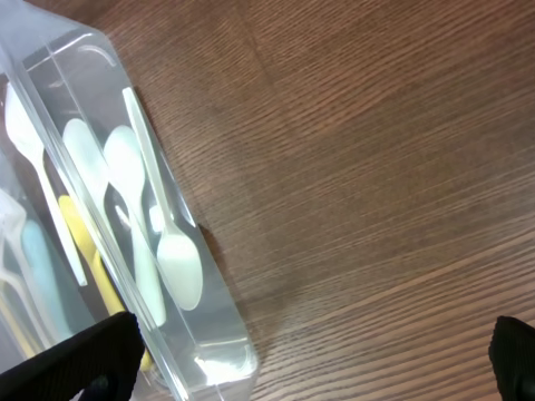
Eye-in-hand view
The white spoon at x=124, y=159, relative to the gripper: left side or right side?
left
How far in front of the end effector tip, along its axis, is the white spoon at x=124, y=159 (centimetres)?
18.7 cm
